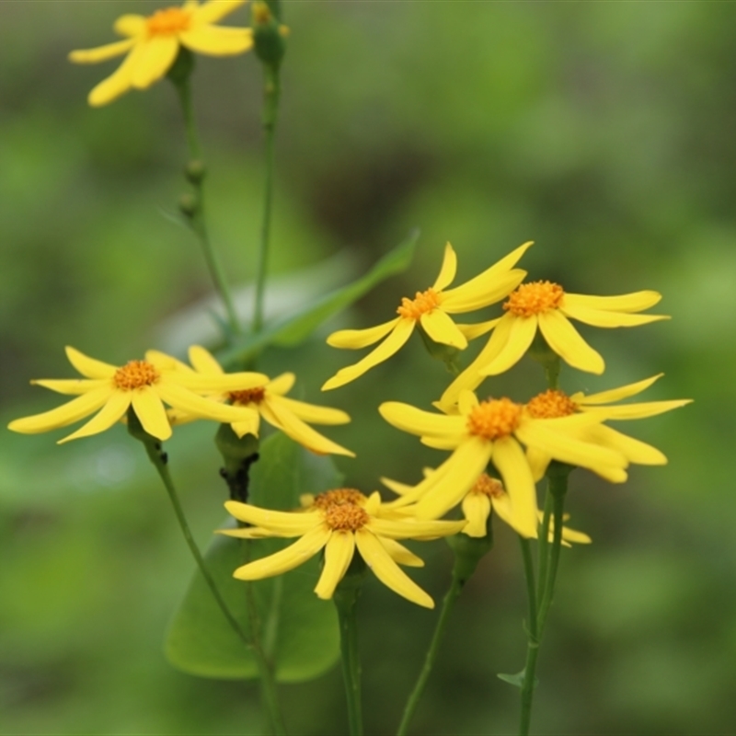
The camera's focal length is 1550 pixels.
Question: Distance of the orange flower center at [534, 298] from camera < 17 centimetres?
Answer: No.

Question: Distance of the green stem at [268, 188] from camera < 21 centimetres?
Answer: No.

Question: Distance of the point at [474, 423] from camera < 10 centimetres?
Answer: No.

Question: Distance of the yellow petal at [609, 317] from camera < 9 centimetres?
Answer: No.

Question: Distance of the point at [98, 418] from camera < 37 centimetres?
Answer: Yes.

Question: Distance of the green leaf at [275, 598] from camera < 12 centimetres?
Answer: No.

